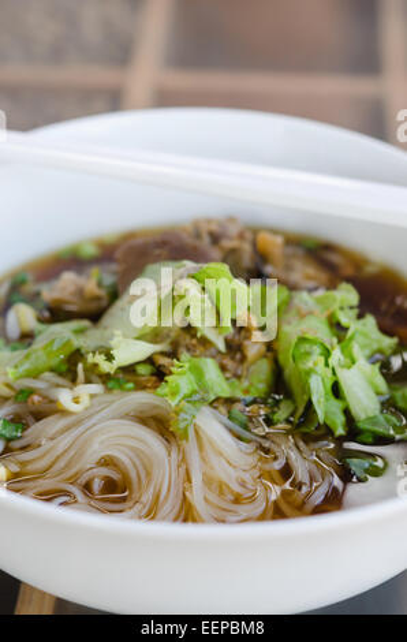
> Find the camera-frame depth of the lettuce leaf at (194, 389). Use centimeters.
Approximately 42.0 centimeters.
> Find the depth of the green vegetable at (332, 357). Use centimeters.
Approximately 42.3 centimeters.
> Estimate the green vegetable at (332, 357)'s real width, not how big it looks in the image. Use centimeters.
Approximately 4.3 centimeters.
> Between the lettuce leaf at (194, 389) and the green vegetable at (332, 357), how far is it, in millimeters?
Approximately 51 millimeters.
